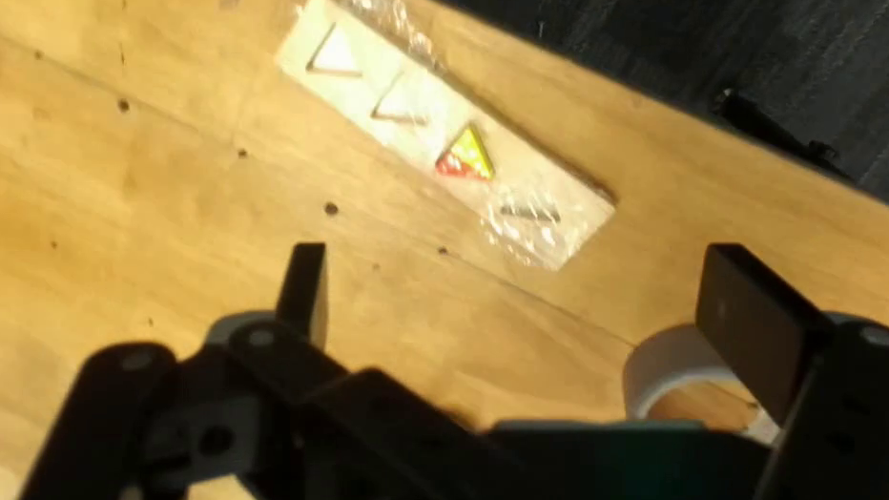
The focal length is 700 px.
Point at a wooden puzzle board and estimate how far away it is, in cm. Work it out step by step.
Location: (545, 211)
Endpoints: (292, 29), (584, 241)
Size in pixels = sqrt((584 - 292)^2 + (241 - 29)^2) = 361 px
True size ≈ 21.4 cm
Distance from the camera = focal length * true size / size in pixels = 700 * 21.4 / 361 = 41.5 cm
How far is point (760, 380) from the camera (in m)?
0.135
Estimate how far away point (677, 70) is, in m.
1.317
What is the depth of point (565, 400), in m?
0.463
